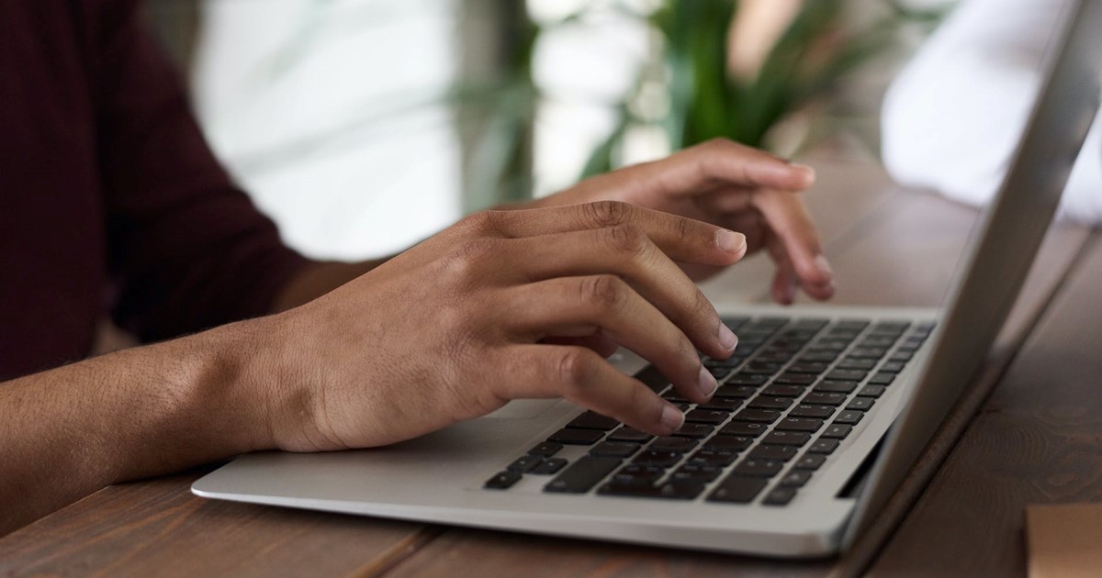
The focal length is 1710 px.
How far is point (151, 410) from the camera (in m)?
0.694
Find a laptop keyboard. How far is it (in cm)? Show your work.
Pixel: (738, 419)
Edges: (490, 489), (930, 330)
Size in the image = √((930 - 490)² + (489 - 330)²) = 468 px
Physical size ≈ 18.5 cm
Distance from the camera = focal length · physical size / size in the image = 1710 · 18.5 / 468 = 67.6 cm
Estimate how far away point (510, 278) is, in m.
0.677
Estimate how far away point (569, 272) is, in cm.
67.7
